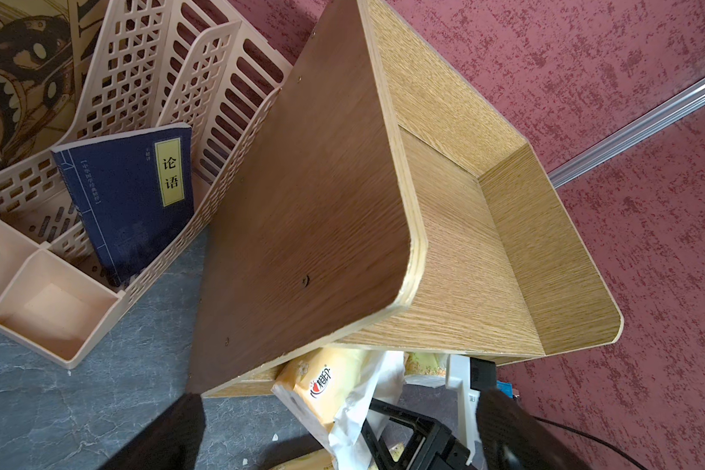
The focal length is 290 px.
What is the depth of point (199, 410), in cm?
9.3
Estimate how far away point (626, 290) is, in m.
0.640
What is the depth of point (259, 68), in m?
0.367
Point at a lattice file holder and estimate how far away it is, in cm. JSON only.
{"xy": [8, 250], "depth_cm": 30.8}
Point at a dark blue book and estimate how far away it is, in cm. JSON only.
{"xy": [126, 173], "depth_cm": 32.2}
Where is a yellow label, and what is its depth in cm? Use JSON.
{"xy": [168, 148], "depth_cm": 34.7}
